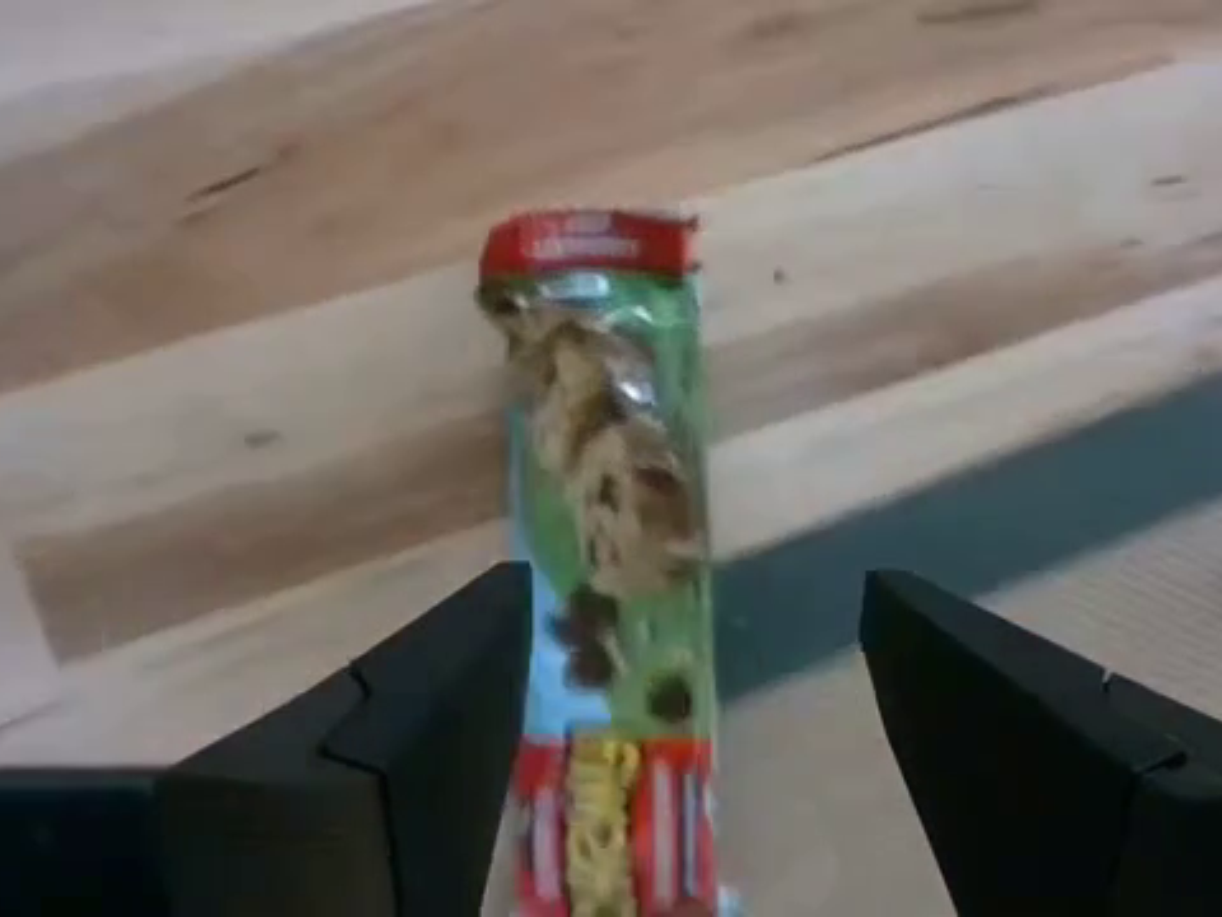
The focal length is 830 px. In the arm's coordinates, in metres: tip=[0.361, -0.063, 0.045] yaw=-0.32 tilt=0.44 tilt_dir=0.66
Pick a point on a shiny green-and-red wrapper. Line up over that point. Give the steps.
Shiny green-and-red wrapper: at (612, 574)
Spot straight below the gripper: (643, 578)
Offset right in the image: about -0.005 m
Offset up in the image: about 0.000 m
Image right, in the arm's axes = (cos(yaw), sin(yaw)) = (cos(-0.32), sin(-0.32)) = (0.949, -0.315)
Image up, in the arm's axes = (-sin(yaw), cos(yaw)) = (0.315, 0.949)
Move = offset right * image right + offset up * image up = -0.005 * (0.949, -0.315) + 0.000 * (0.315, 0.949) = (-0.005, 0.002) m
Target = tip + move = (0.361, -0.063) + (-0.005, 0.002) = (0.356, -0.061) m
Distance to move = sqrt((-0.005)^2 + 0.002^2) = 0.005 m
Lined up already (within 0.02 m)? 0.005 < 0.02, so yes
